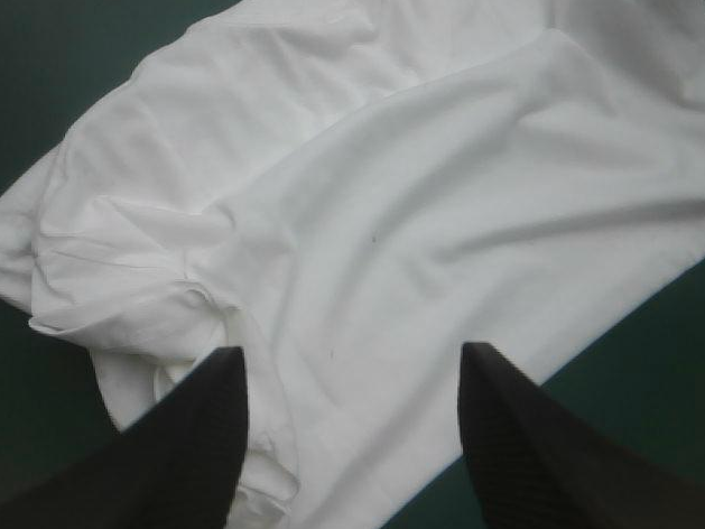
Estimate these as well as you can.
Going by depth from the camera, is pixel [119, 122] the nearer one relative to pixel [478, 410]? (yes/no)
no
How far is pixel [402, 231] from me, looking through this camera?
~36.4 cm
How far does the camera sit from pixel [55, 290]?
~30.2 cm
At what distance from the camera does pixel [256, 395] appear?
~31.2 cm
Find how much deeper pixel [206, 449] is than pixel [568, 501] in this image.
~2.6 cm
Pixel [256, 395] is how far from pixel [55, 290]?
~12.2 cm
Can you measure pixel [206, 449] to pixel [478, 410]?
~4.9 cm
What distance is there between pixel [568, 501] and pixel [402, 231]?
~30.2 cm
